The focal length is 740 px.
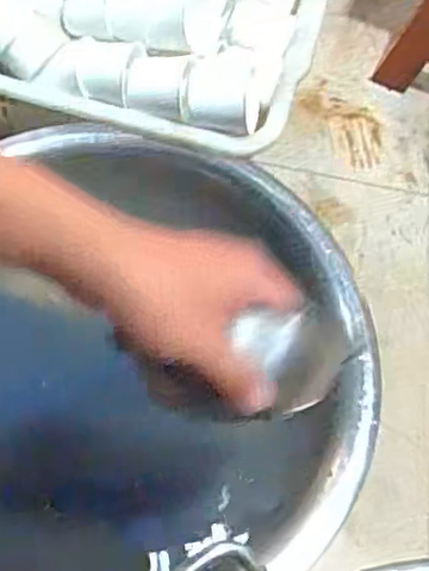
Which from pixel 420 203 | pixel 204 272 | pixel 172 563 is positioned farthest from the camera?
pixel 420 203

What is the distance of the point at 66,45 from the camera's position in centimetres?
75.0

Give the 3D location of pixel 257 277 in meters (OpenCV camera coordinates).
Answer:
(0.023, -0.005, 0.397)

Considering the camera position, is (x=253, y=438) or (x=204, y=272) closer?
(x=204, y=272)

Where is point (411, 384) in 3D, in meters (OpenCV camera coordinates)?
(0.217, 0.108, 0.860)

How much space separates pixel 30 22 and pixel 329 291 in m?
0.416

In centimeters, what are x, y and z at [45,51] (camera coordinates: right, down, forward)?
(-17.8, -24.7, 75.4)

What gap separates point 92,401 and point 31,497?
0.308ft

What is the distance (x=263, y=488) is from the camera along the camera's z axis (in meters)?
0.642

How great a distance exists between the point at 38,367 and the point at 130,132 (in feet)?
0.850

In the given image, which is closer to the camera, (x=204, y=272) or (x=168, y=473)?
(x=204, y=272)

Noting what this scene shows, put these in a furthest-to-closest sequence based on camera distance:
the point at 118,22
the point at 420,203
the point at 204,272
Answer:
the point at 420,203 → the point at 118,22 → the point at 204,272

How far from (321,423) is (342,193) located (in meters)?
0.386

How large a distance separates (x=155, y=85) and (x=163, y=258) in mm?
417

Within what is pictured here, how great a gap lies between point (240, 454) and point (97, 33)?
456mm

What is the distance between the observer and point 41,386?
638mm

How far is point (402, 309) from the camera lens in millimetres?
889

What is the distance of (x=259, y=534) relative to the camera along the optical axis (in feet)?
2.075

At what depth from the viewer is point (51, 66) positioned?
0.743 metres

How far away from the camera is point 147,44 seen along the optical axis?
738 mm

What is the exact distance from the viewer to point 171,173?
73.6cm

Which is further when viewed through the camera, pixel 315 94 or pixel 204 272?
pixel 315 94

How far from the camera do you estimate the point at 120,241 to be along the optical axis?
1.164ft
